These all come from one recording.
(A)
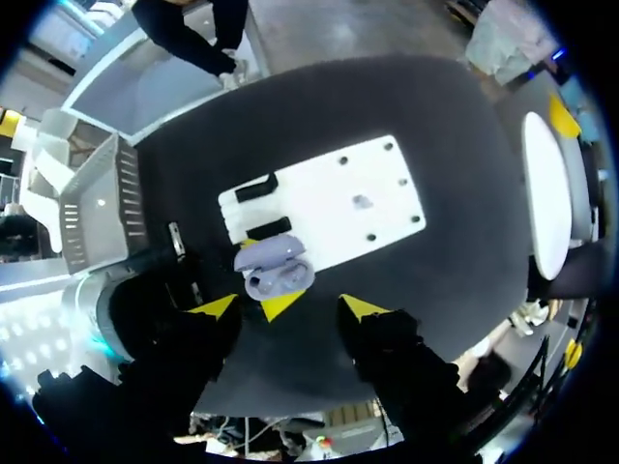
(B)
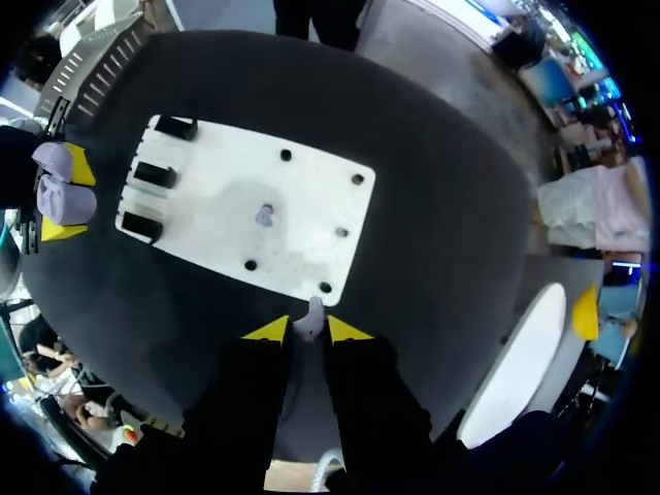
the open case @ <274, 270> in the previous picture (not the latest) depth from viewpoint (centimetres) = 13.3
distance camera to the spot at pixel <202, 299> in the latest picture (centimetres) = 21.8
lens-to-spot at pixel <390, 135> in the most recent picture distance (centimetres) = 23.6
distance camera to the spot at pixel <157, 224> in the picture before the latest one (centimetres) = 31.1
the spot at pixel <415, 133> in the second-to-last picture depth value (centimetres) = 28.1
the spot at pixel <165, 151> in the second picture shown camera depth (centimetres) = 20.1
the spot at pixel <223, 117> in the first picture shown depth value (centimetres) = 30.3
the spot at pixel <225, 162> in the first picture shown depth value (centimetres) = 30.3
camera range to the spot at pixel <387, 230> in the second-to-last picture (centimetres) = 28.2
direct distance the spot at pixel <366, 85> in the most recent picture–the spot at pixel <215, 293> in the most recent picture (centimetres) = 31.9
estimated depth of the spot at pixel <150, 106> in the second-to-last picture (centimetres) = 101.1
